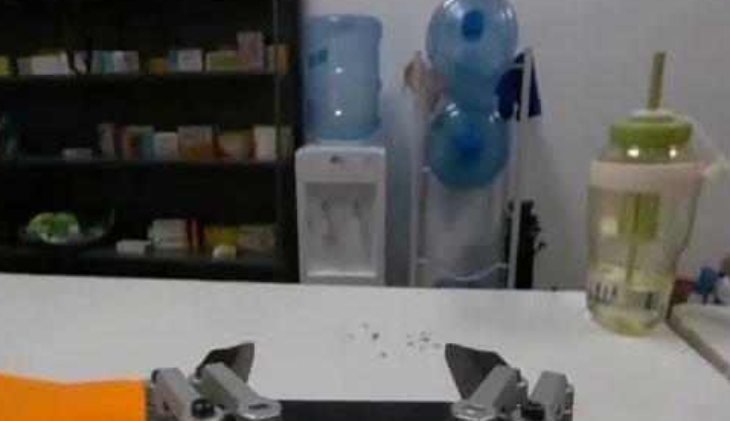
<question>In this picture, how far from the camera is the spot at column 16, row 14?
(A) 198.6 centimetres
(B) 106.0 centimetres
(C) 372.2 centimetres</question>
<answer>(A)</answer>
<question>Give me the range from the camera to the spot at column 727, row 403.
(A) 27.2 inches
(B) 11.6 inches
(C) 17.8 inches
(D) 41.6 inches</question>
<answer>(C)</answer>
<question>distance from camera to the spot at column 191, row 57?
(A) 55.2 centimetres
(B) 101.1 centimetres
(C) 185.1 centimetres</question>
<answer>(C)</answer>
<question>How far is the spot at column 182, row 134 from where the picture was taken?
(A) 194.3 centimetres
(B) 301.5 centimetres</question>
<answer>(A)</answer>
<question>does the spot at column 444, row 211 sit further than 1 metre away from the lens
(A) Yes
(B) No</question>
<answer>(A)</answer>
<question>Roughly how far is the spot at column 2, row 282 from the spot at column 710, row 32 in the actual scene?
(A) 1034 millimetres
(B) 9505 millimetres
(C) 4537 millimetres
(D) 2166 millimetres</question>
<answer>(D)</answer>
